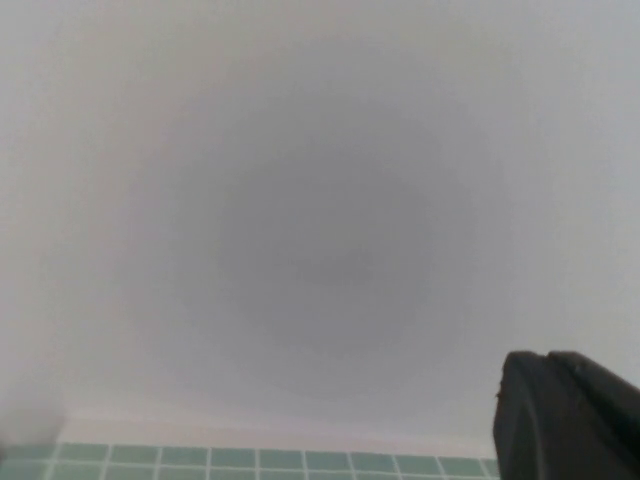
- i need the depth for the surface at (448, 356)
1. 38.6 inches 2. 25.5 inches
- 2.
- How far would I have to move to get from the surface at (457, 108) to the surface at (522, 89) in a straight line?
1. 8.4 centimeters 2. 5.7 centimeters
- 2.
